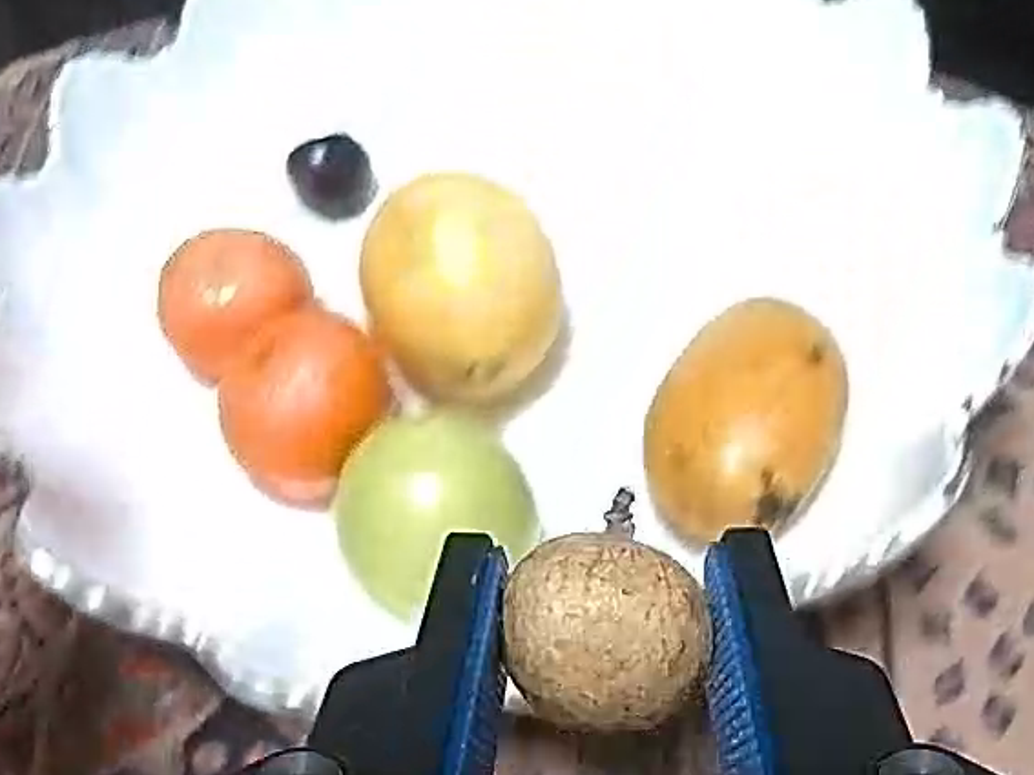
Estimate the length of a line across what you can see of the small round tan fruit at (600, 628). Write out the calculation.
Physical size: about 2.3 cm
Opposite edges: (545, 543), (663, 723)
Apparent size = sqrt((663 - 545)^2 + (723 - 543)^2) = 215 px
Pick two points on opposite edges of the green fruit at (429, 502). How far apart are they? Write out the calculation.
Physical size: about 4.5 cm
Opposite edges: (347, 563), (506, 446)
Apparent size = sqrt((506 - 347)^2 + (563 - 446)^2) = 197 px
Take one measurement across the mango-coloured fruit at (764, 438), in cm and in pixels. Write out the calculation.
Physical size: about 4.6 cm
Opposite edges: (666, 373), (825, 479)
Apparent size = sqrt((825 - 666)^2 + (479 - 373)^2) = 191 px
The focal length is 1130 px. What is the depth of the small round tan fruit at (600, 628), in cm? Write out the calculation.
Depth = focal length * physical size / apparent size = 1130 * 2.3 / 215 = 12.1 cm
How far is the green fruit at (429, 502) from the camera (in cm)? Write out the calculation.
Depth = focal length * physical size / apparent size = 1130 * 4.5 / 197 = 25.8 cm
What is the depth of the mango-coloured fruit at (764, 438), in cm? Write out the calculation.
Depth = focal length * physical size / apparent size = 1130 * 4.6 / 191 = 27.2 cm
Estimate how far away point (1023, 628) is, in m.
0.256
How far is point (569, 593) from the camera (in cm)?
11.3
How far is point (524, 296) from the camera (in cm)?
28.2
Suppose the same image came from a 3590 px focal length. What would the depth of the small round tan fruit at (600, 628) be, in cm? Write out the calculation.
Depth = focal length * physical size / apparent size = 3590 * 2.3 / 215 = 38.4 cm
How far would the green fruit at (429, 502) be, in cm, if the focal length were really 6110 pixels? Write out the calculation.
Depth = focal length * physical size / apparent size = 6110 * 4.5 / 197 = 139.6 cm
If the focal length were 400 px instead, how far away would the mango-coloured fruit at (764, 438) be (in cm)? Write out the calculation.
Depth = focal length * physical size / apparent size = 400 * 4.6 / 191 = 9.6 cm
